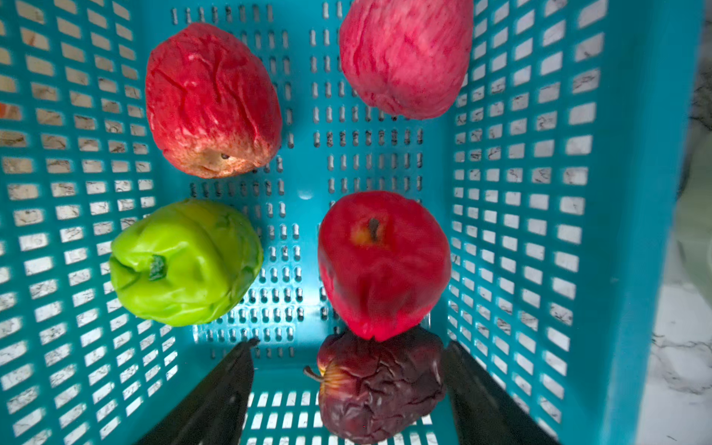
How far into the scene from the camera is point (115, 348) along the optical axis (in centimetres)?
14.5

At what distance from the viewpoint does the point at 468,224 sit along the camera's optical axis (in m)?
0.16

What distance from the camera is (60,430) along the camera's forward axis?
4.75 inches

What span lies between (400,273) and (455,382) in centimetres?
4.3

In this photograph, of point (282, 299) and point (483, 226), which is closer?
point (483, 226)

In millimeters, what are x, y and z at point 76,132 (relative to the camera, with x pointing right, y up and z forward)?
(-146, 44, 126)

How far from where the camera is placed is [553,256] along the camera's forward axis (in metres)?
0.11

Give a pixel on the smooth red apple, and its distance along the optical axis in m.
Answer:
(382, 266), 0.117 m

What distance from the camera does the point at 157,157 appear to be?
17.1 cm

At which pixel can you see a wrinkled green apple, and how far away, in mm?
[183,262], 127 mm

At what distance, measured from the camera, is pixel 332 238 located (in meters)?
0.12

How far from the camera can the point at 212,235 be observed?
13.7 cm

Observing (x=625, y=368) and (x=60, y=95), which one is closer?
(x=625, y=368)

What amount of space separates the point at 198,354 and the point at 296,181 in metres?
0.15

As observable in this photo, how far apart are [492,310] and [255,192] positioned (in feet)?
0.55

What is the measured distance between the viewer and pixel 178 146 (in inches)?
4.78

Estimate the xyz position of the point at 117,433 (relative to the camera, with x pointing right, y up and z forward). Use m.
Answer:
(-0.139, -0.115, 0.145)

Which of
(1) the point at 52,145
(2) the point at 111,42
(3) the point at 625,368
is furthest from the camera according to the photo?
(2) the point at 111,42
